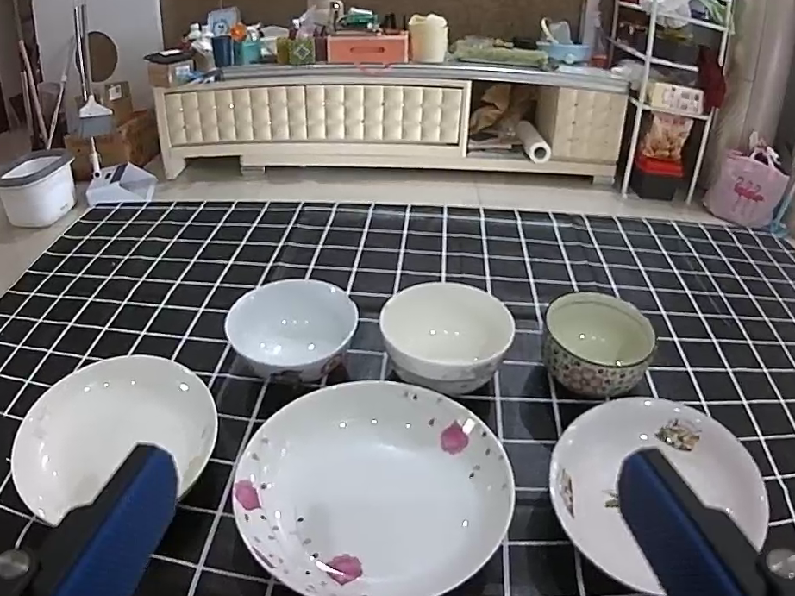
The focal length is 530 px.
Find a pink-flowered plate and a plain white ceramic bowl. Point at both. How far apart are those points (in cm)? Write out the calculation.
Pink-flowered plate: pixel (374, 495), depth ≈ 36.0 cm
Plain white ceramic bowl: pixel (292, 328), depth ≈ 48.1 cm
Offset across the image ≈ 13.9 cm
Depth offset = 48.1 - 36.0 = 12.1 cm
Distance = sqrt(offset across the image^2 + depth offset^2) = sqrt(13.9^2 + 12.1^2) = 18.4 cm
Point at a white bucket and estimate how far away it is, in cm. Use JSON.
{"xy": [34, 187], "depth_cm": 149.0}
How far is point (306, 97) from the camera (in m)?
1.741
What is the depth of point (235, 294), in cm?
56.7
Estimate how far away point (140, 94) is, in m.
2.041
